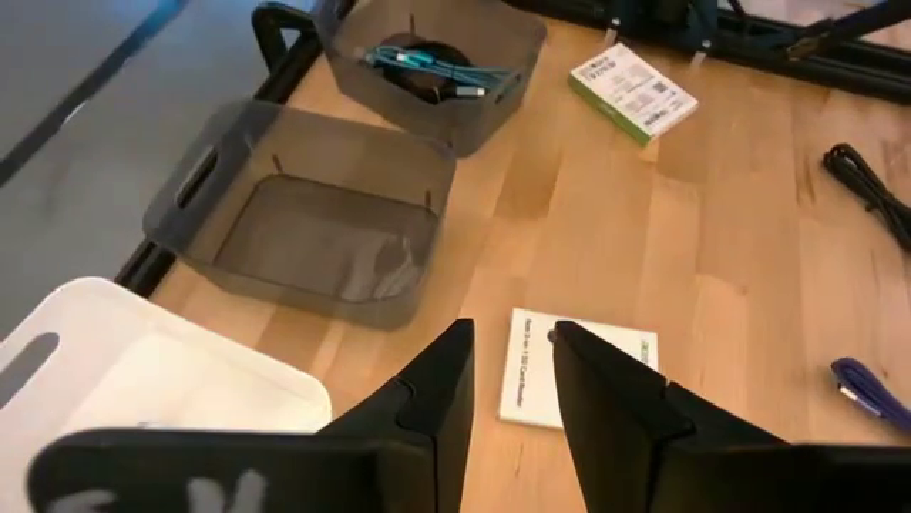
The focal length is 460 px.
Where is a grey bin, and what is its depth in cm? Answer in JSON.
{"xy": [299, 205], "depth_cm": 41.7}
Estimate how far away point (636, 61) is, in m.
0.52
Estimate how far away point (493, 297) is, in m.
0.39
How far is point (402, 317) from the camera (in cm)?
34.9
